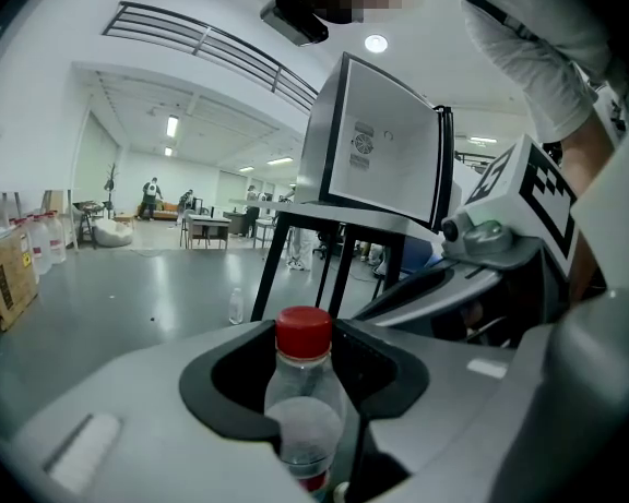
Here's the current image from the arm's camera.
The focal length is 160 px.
Question: How far does the red-capped bottle near (305,337) sit from the surface at (165,312) in inches? Answer in a sentence.
Answer: It's about 50.4 inches.

